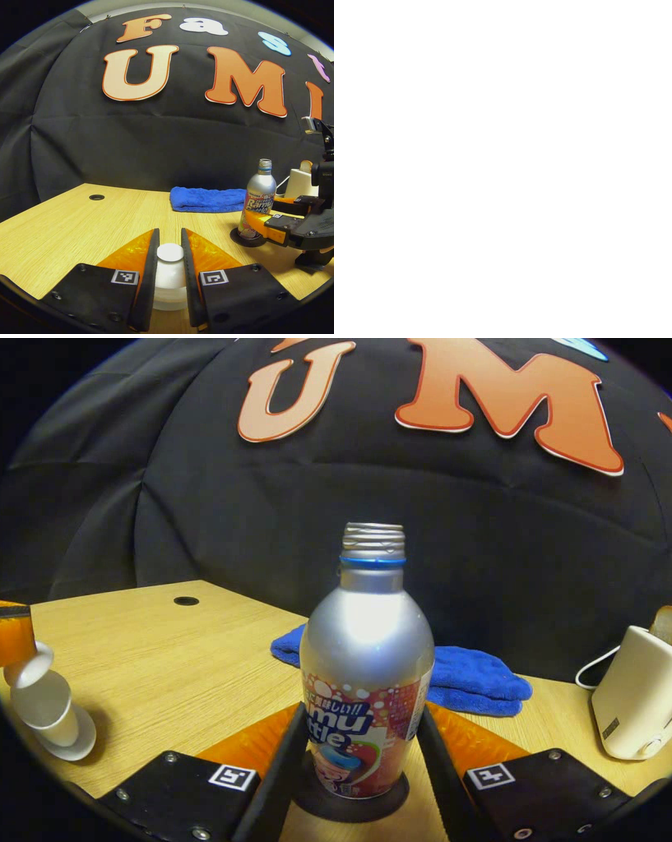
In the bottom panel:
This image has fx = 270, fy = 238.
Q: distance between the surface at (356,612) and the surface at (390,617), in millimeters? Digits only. 13
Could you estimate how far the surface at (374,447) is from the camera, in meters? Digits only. 0.335
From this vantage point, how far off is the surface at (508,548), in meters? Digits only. 0.295
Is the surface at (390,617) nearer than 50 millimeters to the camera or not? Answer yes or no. no
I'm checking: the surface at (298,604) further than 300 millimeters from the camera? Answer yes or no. yes
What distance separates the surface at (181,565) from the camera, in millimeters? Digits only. 640
